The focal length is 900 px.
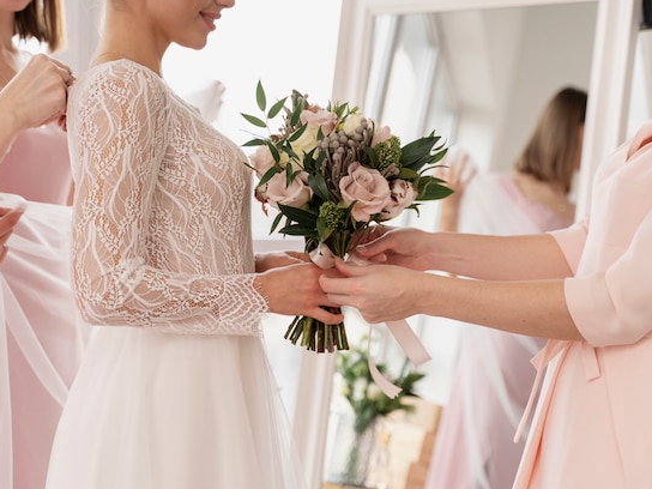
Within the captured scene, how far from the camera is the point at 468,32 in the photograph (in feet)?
11.0

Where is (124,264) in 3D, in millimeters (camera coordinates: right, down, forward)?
(-399, 39, 1787)

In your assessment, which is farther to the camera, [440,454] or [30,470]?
[440,454]

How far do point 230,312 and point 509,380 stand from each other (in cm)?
157

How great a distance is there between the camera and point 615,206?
194 centimetres

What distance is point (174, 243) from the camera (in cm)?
194

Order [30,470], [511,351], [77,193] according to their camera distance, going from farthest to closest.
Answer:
[511,351] > [30,470] > [77,193]

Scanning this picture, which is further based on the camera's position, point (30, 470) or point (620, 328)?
point (30, 470)

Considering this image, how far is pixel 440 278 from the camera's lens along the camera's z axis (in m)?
1.99

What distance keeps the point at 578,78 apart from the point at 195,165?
166 cm

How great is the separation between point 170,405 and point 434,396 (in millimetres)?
1603

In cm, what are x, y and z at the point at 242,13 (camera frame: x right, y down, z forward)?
(-35, -97, 381)

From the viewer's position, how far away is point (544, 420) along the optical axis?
6.66ft

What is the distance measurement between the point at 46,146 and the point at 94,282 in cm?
99

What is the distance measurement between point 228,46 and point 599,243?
225 centimetres

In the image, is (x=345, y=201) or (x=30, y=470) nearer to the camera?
(x=345, y=201)

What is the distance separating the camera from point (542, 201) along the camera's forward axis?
316 centimetres

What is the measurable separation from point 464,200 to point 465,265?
36.2 inches

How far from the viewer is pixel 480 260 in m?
2.44

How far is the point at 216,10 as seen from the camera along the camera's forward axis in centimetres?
218

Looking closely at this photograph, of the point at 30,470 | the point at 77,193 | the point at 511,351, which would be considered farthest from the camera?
the point at 511,351

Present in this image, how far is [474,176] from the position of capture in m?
3.30

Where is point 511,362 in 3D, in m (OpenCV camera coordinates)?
(0.65, 0.41, 3.17)
